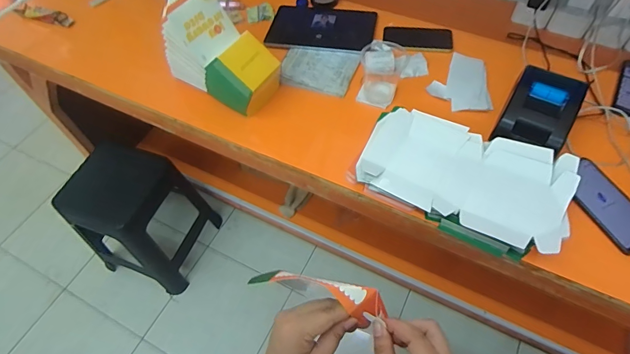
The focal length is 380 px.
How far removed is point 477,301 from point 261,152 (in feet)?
3.18

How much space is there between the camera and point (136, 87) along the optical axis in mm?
1125

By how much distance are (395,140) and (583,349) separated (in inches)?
38.51

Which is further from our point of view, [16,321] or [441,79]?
[16,321]

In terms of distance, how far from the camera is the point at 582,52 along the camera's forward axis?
0.77 m

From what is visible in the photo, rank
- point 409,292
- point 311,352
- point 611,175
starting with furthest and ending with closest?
point 409,292
point 611,175
point 311,352

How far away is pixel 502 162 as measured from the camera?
0.64 m

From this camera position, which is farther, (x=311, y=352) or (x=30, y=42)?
(x=30, y=42)

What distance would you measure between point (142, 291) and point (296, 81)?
3.497ft

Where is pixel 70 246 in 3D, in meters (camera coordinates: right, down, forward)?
(-1.041, 0.296, 1.603)

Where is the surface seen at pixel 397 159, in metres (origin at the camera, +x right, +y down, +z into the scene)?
(0.144, -0.030, 0.655)

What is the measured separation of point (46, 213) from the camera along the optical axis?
1.64 m

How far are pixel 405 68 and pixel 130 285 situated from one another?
1.25 m

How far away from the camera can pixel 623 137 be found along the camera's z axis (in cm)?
69.3

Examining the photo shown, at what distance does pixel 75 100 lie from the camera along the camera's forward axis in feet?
3.65

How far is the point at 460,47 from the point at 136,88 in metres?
0.91

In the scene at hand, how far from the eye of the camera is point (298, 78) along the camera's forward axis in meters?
0.80

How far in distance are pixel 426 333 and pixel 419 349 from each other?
0.068ft

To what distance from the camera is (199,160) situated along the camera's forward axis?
5.273ft

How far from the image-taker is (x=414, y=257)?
51.45 inches

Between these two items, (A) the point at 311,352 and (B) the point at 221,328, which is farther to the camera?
(B) the point at 221,328

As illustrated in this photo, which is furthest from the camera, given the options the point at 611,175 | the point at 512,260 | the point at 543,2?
the point at 543,2

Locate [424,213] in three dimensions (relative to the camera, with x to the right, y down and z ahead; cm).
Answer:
(18.2, 6.0, 62.9)
